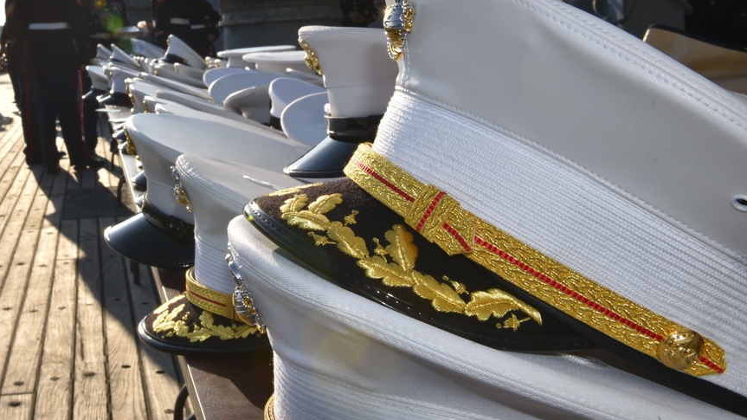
Relative to the camera, the white naval officer cap located at column 210, row 270 sits at a depth of 115 cm.
